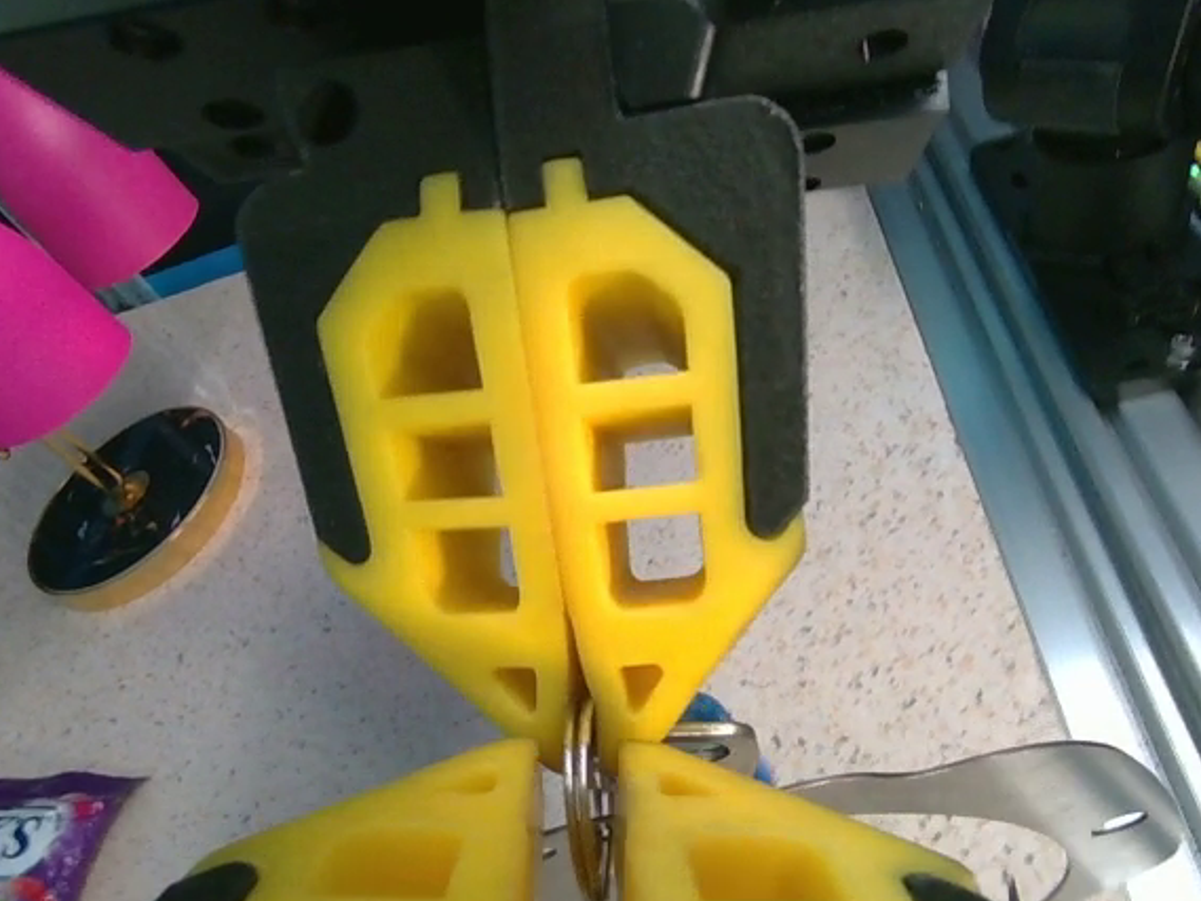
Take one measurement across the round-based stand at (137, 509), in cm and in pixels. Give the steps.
True span ≈ 14.5 cm
Edges: (54, 593), (222, 425)
Span in the image = √((222 − 54)² + (593 − 425)²) = 238 px
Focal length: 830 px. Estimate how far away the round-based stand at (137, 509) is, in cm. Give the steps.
Distance = focal length × true span / span in the image = 830 × 14.5 / 238 = 50.6 cm
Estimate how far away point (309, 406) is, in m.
0.082
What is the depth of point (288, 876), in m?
0.063
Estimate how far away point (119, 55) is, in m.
0.078
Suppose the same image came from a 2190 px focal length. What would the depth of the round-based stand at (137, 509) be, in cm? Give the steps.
Distance = focal length × true span / span in the image = 2190 × 14.5 / 238 = 133.4 cm
